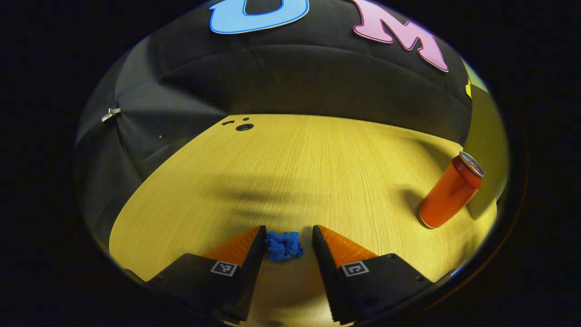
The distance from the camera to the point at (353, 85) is 11.9 inches.
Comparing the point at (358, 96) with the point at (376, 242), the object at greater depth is the point at (358, 96).
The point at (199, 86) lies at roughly 13.3 inches from the camera.
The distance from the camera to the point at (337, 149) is 11.1 inches.
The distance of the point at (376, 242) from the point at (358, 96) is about 15.4 inches.
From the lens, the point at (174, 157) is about 11.2 inches away.
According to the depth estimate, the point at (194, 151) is 11.7 inches from the camera.
